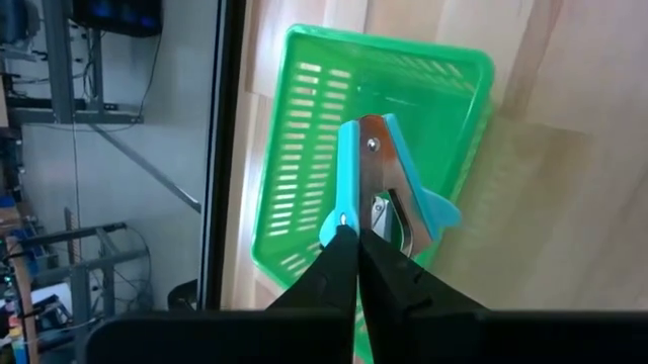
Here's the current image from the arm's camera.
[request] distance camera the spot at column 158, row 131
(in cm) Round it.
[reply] About 177 cm.
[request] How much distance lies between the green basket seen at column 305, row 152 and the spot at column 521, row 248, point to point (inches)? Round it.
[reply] Somewhere around 6 in.
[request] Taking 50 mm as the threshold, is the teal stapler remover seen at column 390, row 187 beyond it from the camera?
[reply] yes
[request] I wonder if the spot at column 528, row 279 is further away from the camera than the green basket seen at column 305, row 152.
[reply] no
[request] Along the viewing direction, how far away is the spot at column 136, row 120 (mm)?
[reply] Approximately 1973 mm.
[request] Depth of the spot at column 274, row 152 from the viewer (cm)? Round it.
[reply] Approximately 25 cm.
